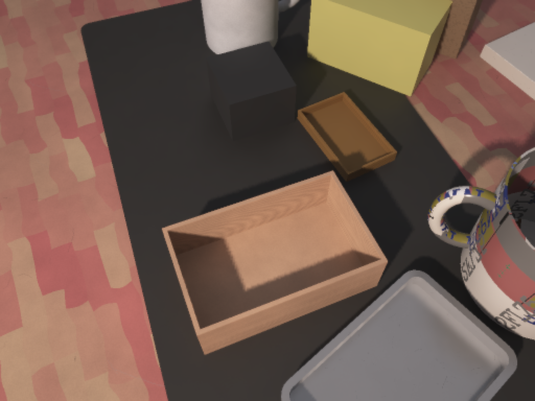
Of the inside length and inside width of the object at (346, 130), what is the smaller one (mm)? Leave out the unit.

42

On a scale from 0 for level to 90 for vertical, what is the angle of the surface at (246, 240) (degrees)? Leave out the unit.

0

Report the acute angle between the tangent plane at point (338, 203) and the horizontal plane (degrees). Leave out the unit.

90

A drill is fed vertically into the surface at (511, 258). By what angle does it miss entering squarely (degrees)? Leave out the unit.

89

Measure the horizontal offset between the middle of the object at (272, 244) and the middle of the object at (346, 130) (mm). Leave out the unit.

132

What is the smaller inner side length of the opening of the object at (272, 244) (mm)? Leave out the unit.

69

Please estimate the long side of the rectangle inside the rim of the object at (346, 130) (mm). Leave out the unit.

71

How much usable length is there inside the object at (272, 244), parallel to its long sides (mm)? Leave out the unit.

115

